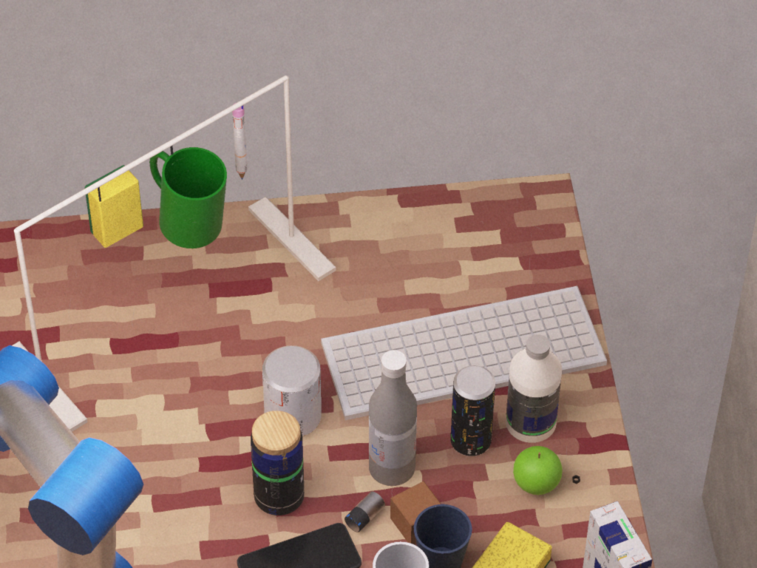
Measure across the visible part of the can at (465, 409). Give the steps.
Physical size ≈ 5.2 cm
Edge pixels: (451, 409), (493, 411)
Size in the image = √((493 − 451)² + (411 − 409)²) = 42 px
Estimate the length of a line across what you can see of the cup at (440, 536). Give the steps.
Physical size ≈ 6.9 cm
Edge pixels: (415, 536), (470, 536)
Size in the image = 470 − 415 = 55 px
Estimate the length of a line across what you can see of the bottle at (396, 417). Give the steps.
Physical size ≈ 5.9 cm
Edge pixels: (369, 417), (416, 417)
Size in the image = 416 − 369 = 47 px
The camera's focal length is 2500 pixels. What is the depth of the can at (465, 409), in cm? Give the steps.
Distance = focal length × physical size ÷ size in the image = 2500 × 5.2 ÷ 42 = 309.5 cm
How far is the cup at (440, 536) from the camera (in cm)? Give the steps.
Distance = focal length × physical size ÷ size in the image = 2500 × 6.9 ÷ 55 = 313.6 cm
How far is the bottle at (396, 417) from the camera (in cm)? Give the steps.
Distance = focal length × physical size ÷ size in the image = 2500 × 5.9 ÷ 47 = 313.8 cm
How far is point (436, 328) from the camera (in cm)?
333.9
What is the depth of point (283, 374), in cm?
317.5
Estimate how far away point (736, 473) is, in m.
3.968
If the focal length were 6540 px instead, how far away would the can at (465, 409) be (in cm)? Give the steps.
Distance = focal length × physical size ÷ size in the image = 6540 × 5.2 ÷ 42 = 809.7 cm
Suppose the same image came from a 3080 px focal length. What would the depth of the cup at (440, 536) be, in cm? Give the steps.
Distance = focal length × physical size ÷ size in the image = 3080 × 6.9 ÷ 55 = 386.4 cm
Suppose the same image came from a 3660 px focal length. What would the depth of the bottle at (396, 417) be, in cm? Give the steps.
Distance = focal length × physical size ÷ size in the image = 3660 × 5.9 ÷ 47 = 459.4 cm
